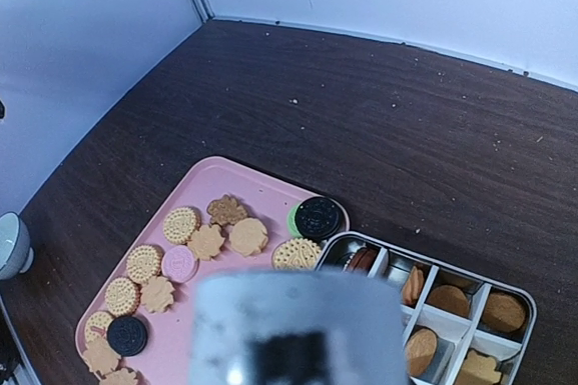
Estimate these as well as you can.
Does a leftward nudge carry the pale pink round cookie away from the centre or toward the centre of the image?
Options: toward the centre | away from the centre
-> away from the centre
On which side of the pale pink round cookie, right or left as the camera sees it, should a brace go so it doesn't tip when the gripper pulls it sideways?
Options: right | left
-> right
